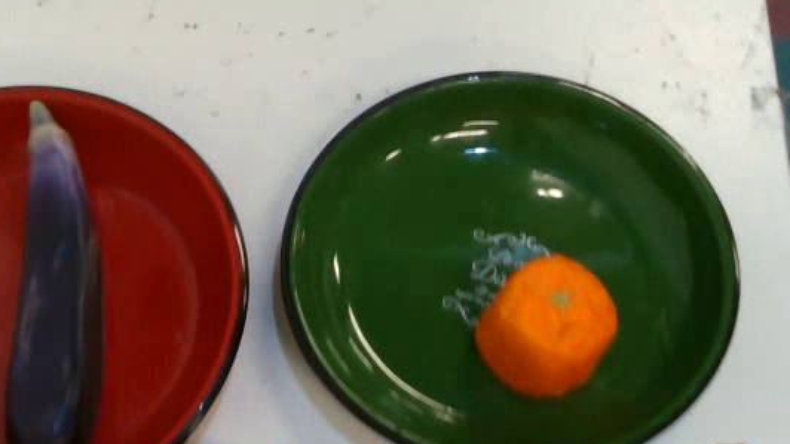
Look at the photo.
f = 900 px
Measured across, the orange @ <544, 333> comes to 5.5 cm.
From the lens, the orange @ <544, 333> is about 41.0 cm away.
